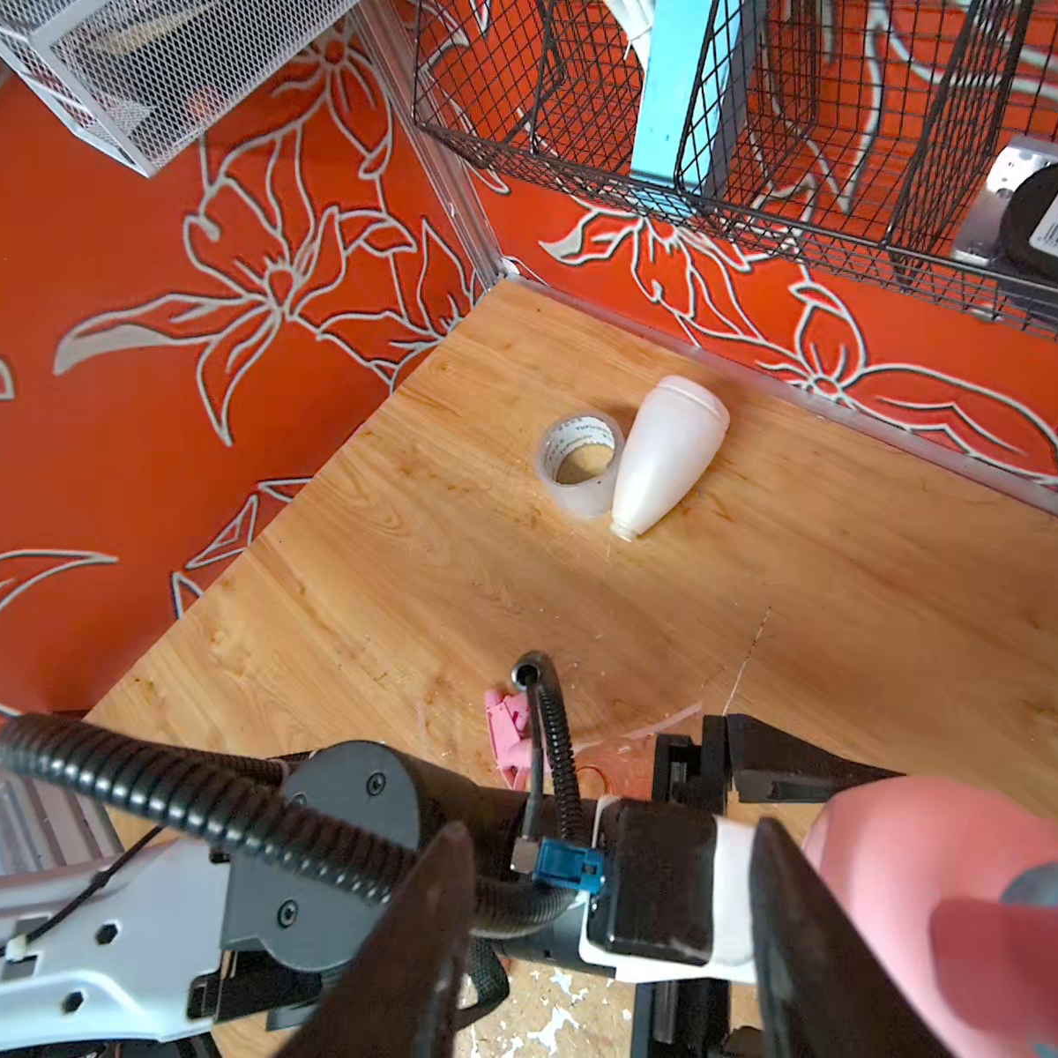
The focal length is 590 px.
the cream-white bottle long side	14.6 cm
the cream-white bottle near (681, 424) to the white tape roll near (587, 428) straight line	11.9 cm
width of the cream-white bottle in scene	7.2 cm
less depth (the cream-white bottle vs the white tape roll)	the cream-white bottle
